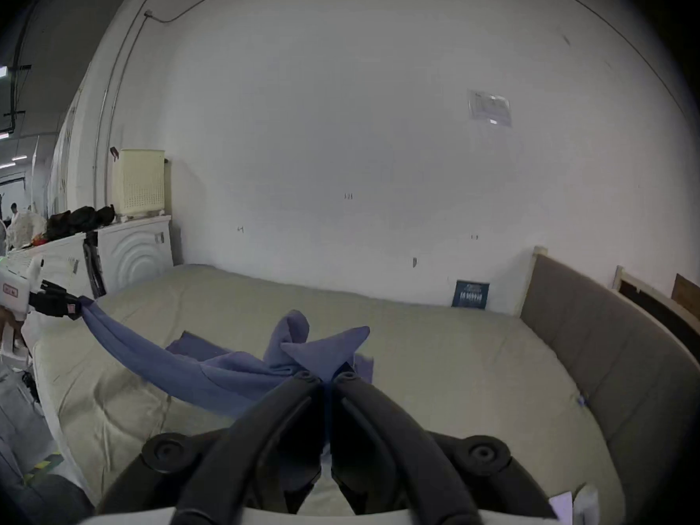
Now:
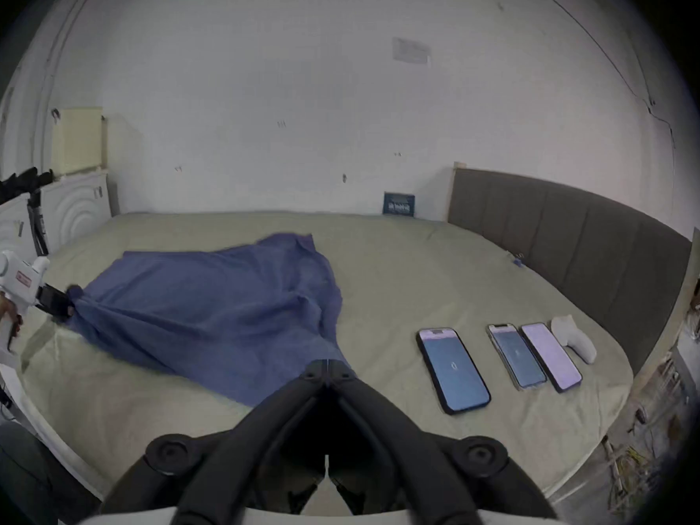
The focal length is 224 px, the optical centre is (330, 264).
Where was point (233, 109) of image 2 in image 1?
[298, 174]
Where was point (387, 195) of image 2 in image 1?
[459, 284]
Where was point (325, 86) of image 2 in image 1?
[398, 153]
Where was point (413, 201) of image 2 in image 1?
[486, 291]
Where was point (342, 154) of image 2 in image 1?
[415, 235]
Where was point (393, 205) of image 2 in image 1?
[465, 293]
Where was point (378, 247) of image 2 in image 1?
[439, 381]
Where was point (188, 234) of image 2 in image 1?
[242, 322]
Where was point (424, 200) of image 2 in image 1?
[498, 289]
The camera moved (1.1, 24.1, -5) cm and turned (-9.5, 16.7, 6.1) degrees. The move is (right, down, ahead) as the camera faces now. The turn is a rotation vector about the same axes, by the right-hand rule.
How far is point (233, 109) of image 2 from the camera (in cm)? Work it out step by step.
Match in image 1: (298, 174)
Lens distortion: too large to triangulate
Estimated depth ≈ 93.0 cm
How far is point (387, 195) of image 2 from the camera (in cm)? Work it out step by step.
Match in image 1: (459, 284)
Lens distortion: too large to triangulate
Estimated depth ≈ 114.1 cm
